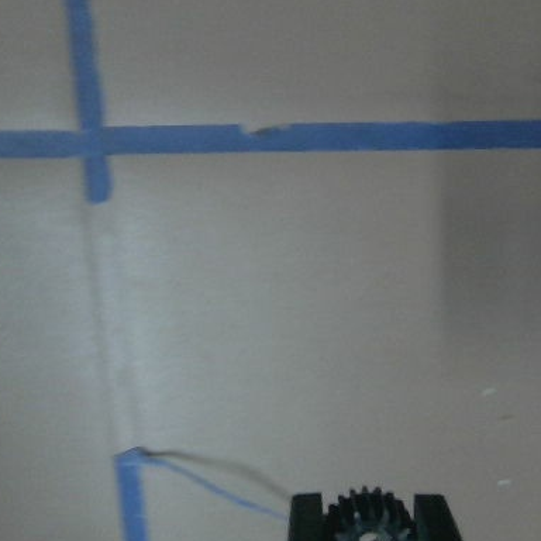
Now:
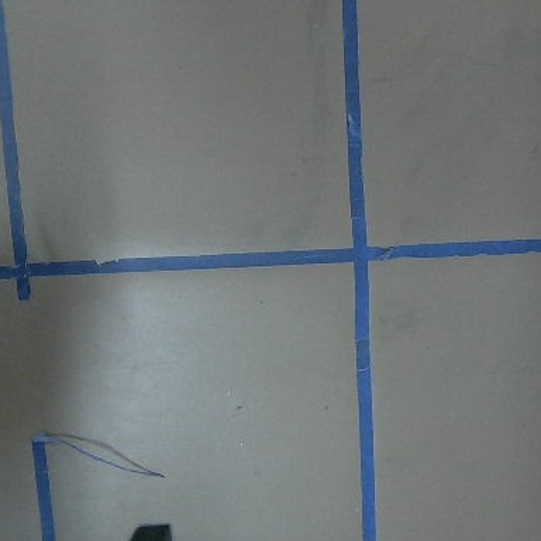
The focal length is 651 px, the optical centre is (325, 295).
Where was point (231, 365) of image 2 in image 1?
[495, 339]
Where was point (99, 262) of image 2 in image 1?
[248, 130]
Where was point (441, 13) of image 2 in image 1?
out of view
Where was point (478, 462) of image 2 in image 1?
out of view
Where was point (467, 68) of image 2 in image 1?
out of view
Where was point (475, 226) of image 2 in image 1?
out of view
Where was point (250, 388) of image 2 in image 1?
[526, 382]
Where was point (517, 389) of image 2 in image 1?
out of view
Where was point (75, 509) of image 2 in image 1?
out of view
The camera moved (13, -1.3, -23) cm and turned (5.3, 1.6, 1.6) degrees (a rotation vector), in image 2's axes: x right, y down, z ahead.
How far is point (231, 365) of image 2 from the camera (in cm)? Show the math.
Match in image 1: (495, 339)
Lens distortion: small
Corrected for the turn = (495, 339) rotated by (-5.3, -1.6, -1.6) degrees = (479, 395)
Disparity in x = 479 - 231 = 248 px
Pixels from centre = 479 - 325 = 154 px
Depth = (focal length * move right - pixels from centre * move ahead) / disparity = (651 * 13 - 154 * (-23)) / 248 = (8463 - (-3542)) / 248 = 12005 / 248 = 48.4 cm
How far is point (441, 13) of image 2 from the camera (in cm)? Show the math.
Match in image 1: out of view, so can't triangulate
Depth ≈ 44.8 cm
